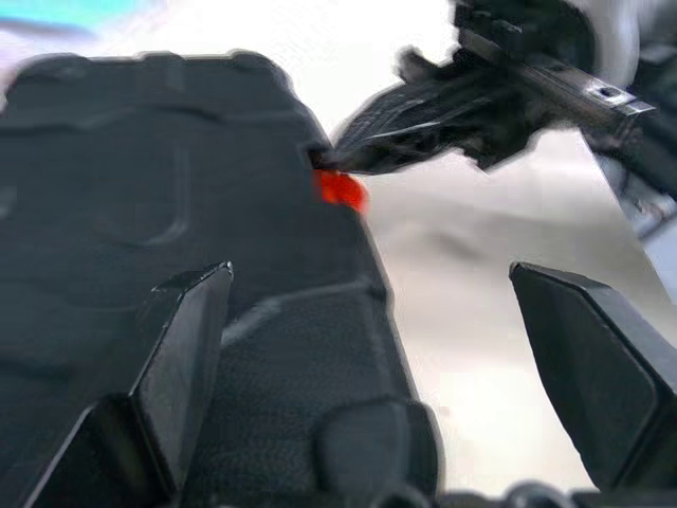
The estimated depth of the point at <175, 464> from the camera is 68 mm.
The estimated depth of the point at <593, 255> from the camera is 223 mm.
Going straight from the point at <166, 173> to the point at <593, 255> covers 216 mm.
